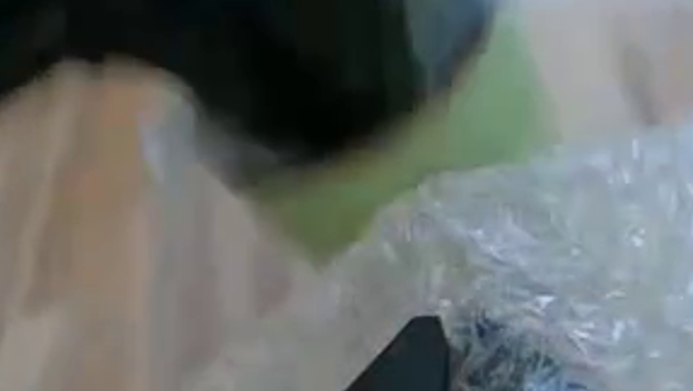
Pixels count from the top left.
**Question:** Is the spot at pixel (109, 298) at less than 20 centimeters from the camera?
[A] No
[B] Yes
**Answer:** A

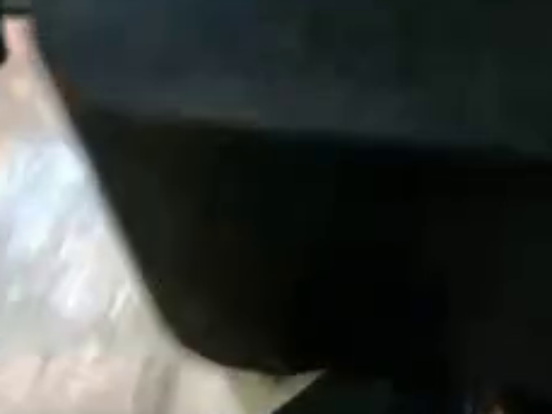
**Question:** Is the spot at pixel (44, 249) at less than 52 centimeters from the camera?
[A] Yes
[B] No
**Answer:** A

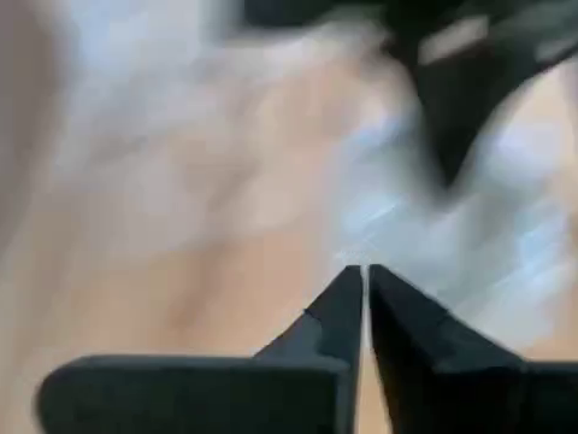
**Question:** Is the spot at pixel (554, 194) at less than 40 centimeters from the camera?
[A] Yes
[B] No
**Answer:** A

